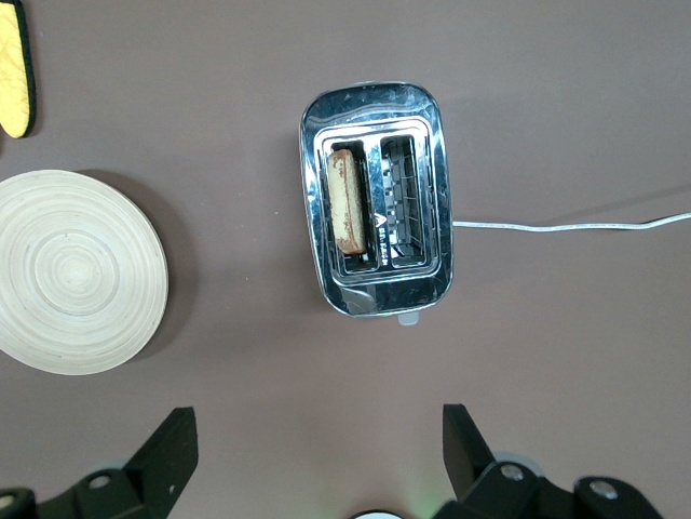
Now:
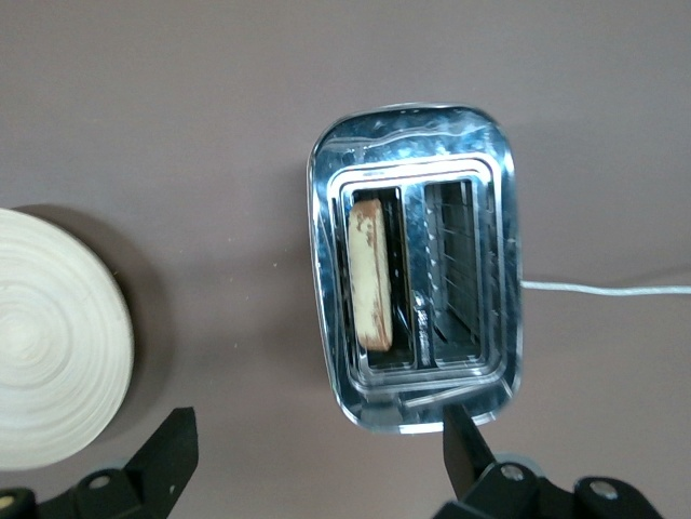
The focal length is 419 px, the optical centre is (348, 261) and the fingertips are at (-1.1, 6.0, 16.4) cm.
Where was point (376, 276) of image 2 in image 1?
[346, 196]
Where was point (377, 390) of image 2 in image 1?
[352, 284]
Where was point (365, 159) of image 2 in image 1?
[339, 121]
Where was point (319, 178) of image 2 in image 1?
[307, 136]
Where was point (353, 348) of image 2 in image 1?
[335, 257]
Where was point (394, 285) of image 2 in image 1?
[364, 213]
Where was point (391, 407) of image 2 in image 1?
[363, 298]
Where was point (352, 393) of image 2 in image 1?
[335, 287]
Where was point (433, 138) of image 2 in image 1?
[385, 106]
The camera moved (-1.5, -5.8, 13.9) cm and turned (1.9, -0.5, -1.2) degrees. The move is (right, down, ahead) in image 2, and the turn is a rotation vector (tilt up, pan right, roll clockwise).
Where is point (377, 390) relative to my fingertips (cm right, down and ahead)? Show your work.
Same point in image 1: (352, 284)
Lens distortion: small
Corrected for the turn = (352, 284) rotated by (-1.9, 0.5, 1.2) degrees = (355, 298)
Disparity in y = 298 - 390 = -92 px
Pixels from centre = 298 - 261 = 37 px
Depth = (focal length * move down - pixels from centre * move ahead) / disparity = (419 * (-5.8) - 37 * 13.9) / (-92) = (-2430.2 - 514.3) / (-92) = -2944.5 / (-92) = 32.0 cm
Right of the camera = (x - centre x) * depth / focal length = (377 - 348) * 32.0 / 419 = 2.2 cm
Down from the camera = (y - centre y) * depth / focal length = (390 - 261) * 32.0 / 419 = 9.9 cm
Offset = (right, down, depth) - fingertips = (2.2, 9.9, 32.0) - (-1.1, 6.0, 16.4) = (3.3, 3.9, 15.6) cm
Between the fingers? no
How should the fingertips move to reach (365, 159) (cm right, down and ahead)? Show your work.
Same point in image 1: (339, 121)
Lens distortion: small
Corrected for the turn = (339, 121) rotated by (-1.9, 0.5, 1.2) degrees = (345, 136)
Disparity in y = 136 - 159 = -23 px
Pixels from centre = 136 - 261 = -125 px
Depth = (focal length * move down - pixels from centre * move ahead) / disparity = (419 * (-5.8) - (-125) * 13.9) / (-23) = (-2430.2 - (-1737.5)) / (-23) = -692.7 / (-23) = 30.1 cm
Right of the camera = (x - centre x) * depth / focal length = (365 - 348) * 30.1 / 419 = 1.2 cm
Down from the camera = (y - centre y) * depth / focal length = (159 - 261) * 30.1 / 419 = -7.3 cm
Offset = (right, down, depth) - fingertips = (1.2, -7.3, 30.1) - (-1.1, 6.0, 16.4) = (2.3, -13.3, 13.7) cm
Between the fingers? no
